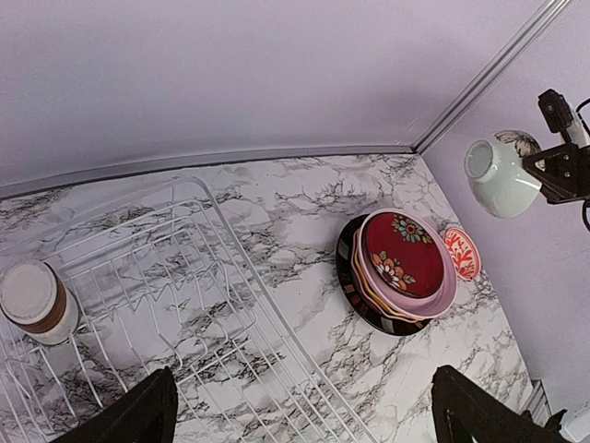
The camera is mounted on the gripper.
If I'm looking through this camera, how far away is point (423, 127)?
It's 29.3 in away.

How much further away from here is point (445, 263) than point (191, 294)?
By about 4.9 in.

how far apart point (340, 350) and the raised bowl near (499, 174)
Estimated: 12.6 in.

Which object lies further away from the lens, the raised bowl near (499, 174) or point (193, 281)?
Point (193, 281), it's more distant.

